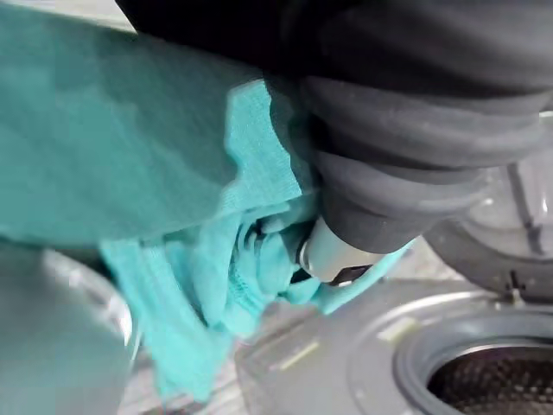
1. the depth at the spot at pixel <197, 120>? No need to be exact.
3 inches
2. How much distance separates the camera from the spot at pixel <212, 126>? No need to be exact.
3 inches
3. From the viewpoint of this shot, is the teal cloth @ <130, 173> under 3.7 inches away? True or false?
true
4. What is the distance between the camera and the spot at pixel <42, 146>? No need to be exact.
3 inches
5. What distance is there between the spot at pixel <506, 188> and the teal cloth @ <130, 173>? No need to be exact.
24 inches
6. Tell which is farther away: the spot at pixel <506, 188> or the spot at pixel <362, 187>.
the spot at pixel <506, 188>
